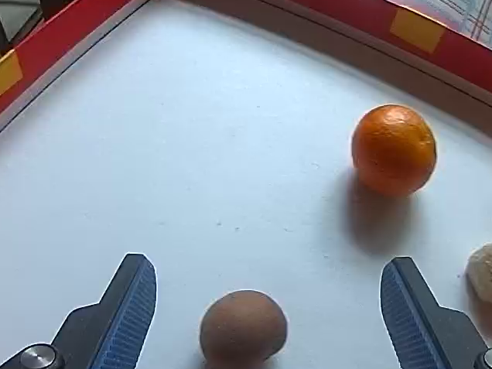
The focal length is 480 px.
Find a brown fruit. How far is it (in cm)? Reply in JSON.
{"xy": [243, 326], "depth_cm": 12.3}
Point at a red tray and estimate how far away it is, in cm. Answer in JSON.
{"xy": [87, 18], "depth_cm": 20.1}
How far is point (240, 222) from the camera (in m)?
0.167
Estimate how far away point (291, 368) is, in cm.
13.7
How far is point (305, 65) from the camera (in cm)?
22.0
